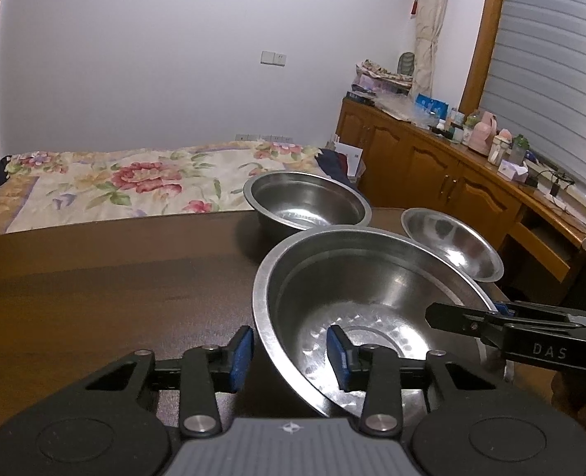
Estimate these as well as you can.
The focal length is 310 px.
Input: For my depth test, please say which of the spot at pixel (428, 324) and the medium bowl located at (307, 203) is the farther object.
Output: the medium bowl located at (307, 203)
Input: How much distance separates the camera from the large steel bowl located at (373, 288) in cm?
Output: roughly 23.4 cm
Input: Is there a smaller bowl in this image?
Output: yes
